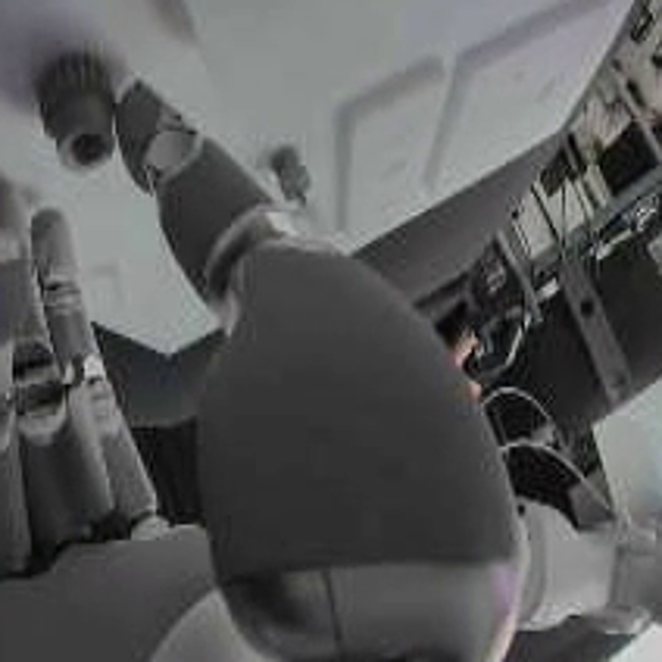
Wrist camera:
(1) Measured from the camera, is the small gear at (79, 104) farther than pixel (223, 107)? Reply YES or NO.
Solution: NO
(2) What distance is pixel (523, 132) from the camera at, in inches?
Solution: around 11.9 in
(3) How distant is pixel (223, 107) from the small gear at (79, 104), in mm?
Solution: around 59 mm
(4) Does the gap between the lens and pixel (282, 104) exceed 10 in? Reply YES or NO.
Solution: NO
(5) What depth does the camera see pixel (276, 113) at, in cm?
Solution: around 15.2 cm
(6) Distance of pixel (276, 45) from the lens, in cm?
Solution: around 11.3 cm
